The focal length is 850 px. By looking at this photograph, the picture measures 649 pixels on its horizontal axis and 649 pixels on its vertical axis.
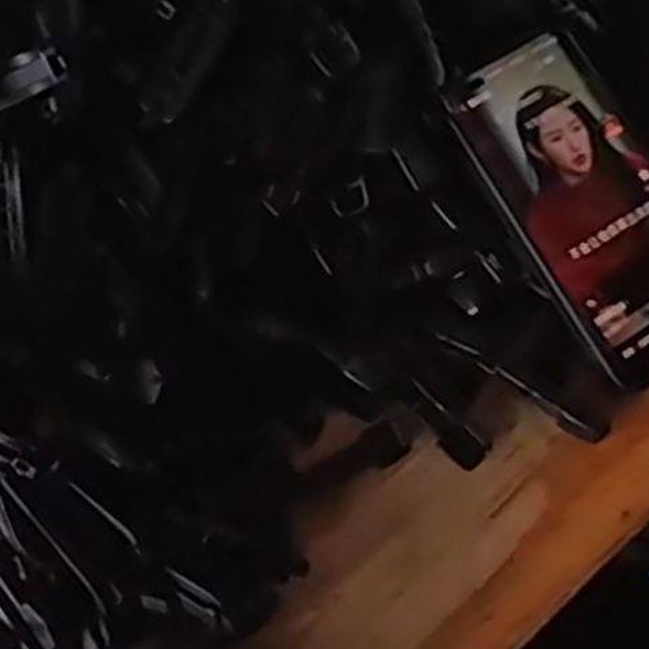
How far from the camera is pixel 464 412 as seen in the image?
397 millimetres

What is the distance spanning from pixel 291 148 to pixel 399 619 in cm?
20.3

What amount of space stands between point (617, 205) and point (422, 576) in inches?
7.51

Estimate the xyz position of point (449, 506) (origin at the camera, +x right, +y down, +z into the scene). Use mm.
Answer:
(52, 78, 389)

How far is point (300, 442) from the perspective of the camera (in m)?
0.39

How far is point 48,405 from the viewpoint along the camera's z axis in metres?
0.33

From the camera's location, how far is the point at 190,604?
0.34 metres

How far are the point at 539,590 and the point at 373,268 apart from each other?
15.2cm

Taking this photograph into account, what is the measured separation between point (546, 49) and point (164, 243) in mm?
208

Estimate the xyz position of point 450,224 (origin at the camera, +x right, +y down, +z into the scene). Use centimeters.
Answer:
(5.6, -4.7, 40.3)

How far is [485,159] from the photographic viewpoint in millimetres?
404

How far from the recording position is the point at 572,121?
0.41 m

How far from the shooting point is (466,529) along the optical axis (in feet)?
1.27

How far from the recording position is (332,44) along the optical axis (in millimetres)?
366

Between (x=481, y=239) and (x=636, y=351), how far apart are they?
8.5cm

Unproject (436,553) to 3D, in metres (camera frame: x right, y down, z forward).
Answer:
(0.046, 0.097, 0.383)

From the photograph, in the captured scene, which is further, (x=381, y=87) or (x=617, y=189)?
(x=617, y=189)

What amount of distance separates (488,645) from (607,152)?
0.743 ft

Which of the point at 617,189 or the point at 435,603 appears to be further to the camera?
the point at 617,189

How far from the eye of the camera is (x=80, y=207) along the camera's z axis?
329 mm

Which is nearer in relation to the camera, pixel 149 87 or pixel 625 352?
pixel 149 87
